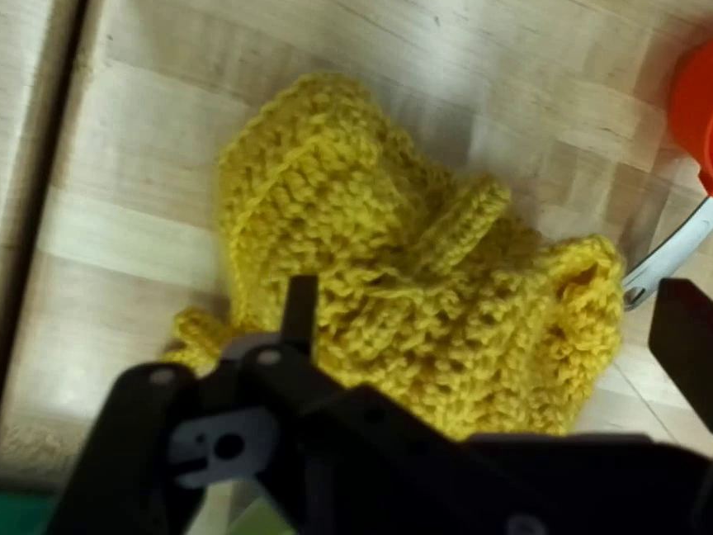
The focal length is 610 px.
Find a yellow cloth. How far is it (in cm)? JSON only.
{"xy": [470, 313], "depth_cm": 19.1}
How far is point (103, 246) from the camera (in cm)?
23.6
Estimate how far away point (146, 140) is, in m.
0.224
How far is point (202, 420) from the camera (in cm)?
10.9
